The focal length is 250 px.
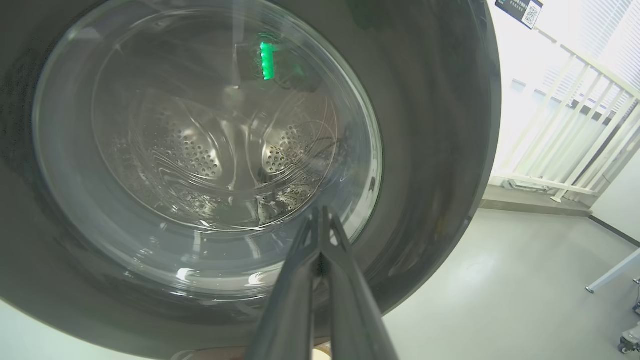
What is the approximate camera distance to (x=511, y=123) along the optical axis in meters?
1.407

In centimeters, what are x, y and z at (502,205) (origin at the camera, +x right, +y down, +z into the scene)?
(115.4, 19.0, 151.4)

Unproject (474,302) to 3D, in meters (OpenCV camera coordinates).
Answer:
(0.535, 0.440, 0.830)

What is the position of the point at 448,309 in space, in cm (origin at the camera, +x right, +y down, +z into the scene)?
(41.7, 43.3, 77.8)

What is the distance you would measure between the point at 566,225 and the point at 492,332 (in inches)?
56.91

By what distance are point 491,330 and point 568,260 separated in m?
0.900

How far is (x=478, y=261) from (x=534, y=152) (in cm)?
104.1

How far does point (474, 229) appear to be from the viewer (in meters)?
1.248

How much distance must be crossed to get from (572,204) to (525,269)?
1.282 m

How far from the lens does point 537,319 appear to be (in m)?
0.822

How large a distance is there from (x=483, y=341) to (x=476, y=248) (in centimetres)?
50.7

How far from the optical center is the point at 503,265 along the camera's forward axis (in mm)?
1056

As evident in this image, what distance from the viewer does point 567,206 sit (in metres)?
1.755

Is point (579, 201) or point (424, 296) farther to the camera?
point (579, 201)

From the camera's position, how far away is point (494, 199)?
4.883ft

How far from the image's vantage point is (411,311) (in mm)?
735

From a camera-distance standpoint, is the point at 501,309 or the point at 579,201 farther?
the point at 579,201

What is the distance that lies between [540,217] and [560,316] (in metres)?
0.978

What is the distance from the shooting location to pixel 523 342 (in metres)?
0.722

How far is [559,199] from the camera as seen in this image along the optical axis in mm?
1773
